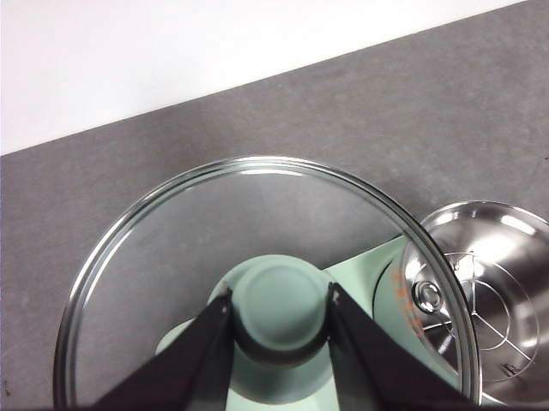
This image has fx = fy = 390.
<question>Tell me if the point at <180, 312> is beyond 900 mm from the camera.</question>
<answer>No.</answer>
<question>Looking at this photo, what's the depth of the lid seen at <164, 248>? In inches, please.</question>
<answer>17.3 in.</answer>
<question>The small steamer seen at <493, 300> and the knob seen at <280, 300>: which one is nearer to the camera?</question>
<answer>The knob.</answer>
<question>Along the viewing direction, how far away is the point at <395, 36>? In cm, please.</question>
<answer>63.6 cm.</answer>
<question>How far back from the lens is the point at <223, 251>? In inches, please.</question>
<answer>17.7 in.</answer>
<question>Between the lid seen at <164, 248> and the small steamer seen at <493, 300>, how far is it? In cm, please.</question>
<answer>33.9 cm.</answer>
